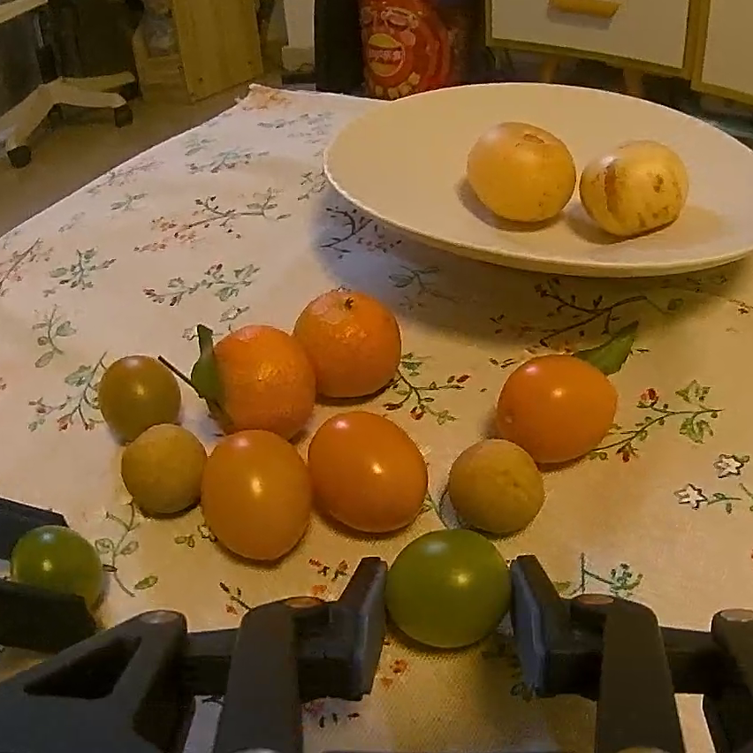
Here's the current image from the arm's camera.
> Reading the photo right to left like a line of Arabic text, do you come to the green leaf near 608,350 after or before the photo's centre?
before
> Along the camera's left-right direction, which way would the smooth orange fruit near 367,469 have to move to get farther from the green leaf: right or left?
left
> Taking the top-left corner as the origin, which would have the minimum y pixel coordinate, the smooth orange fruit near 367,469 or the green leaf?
the green leaf
